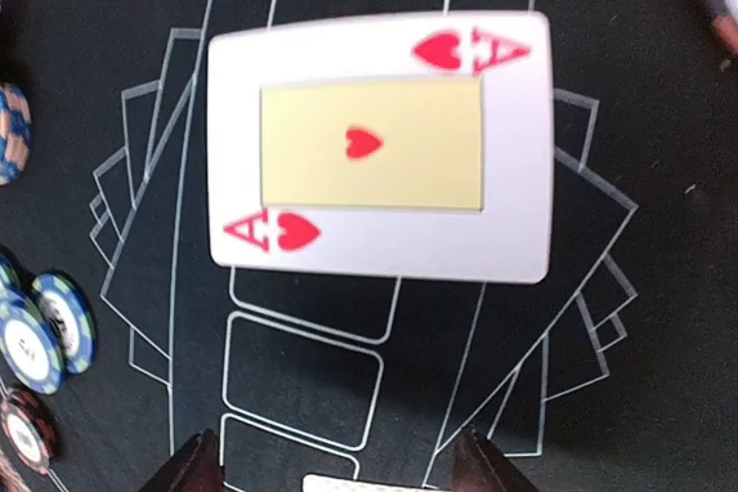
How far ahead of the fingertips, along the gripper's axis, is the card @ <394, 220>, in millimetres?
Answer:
34 mm
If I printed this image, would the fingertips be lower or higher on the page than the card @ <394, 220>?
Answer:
Lower
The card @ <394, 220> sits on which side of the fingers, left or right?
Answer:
Right
